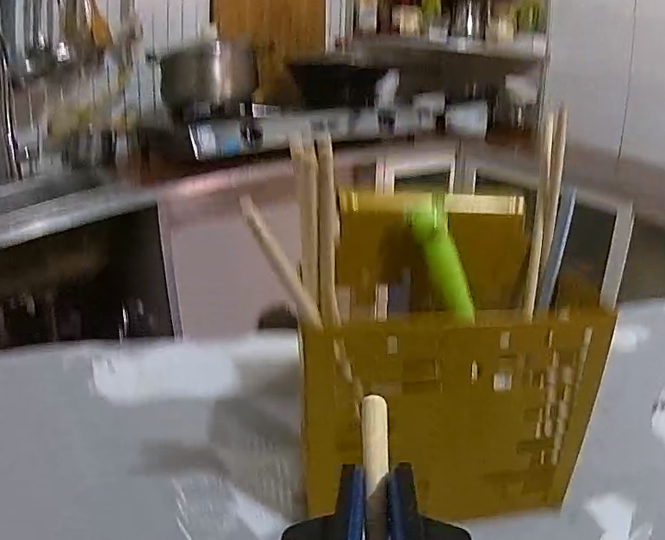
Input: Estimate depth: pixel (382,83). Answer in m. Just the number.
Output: 1.65
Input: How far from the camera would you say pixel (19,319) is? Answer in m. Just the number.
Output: 1.22
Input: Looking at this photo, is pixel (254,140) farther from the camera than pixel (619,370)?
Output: Yes
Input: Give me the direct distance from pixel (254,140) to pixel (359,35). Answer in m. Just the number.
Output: 0.91
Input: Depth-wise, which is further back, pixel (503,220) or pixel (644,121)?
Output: pixel (644,121)
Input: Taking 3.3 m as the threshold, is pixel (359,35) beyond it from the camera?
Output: No
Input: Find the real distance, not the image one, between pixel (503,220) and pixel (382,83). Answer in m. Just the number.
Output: 1.48
